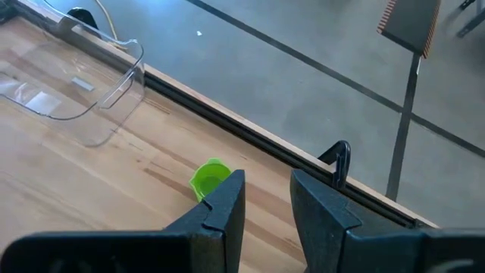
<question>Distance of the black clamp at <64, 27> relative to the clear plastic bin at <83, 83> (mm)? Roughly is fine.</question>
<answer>126 mm</answer>
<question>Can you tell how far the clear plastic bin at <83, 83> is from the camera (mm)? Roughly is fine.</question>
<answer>454 mm</answer>
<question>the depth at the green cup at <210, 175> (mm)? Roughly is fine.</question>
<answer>400 mm</answer>
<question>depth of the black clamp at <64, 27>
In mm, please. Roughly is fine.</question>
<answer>475 mm</answer>
